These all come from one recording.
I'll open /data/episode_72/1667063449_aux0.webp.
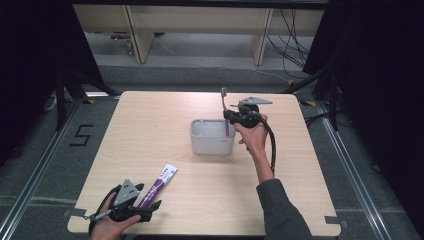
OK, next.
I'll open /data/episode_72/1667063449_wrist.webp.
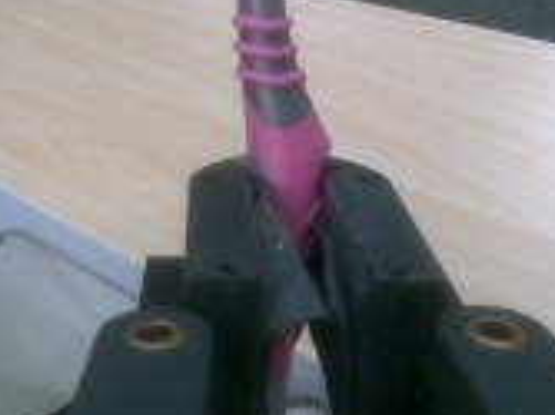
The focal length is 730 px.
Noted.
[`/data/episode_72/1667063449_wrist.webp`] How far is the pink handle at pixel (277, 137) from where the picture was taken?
Around 0.094 metres.
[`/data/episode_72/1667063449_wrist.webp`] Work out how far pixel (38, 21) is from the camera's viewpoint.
Around 0.437 metres.
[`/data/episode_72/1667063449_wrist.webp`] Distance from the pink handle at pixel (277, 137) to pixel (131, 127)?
Around 0.274 metres.
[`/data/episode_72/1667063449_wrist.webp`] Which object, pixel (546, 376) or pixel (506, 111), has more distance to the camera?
Pixel (506, 111).
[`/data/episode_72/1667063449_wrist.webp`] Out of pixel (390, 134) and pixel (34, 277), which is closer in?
Pixel (34, 277).
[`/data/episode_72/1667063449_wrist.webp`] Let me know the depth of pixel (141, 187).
Around 0.325 metres.
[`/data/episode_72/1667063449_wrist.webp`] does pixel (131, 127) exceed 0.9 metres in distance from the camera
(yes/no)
No.
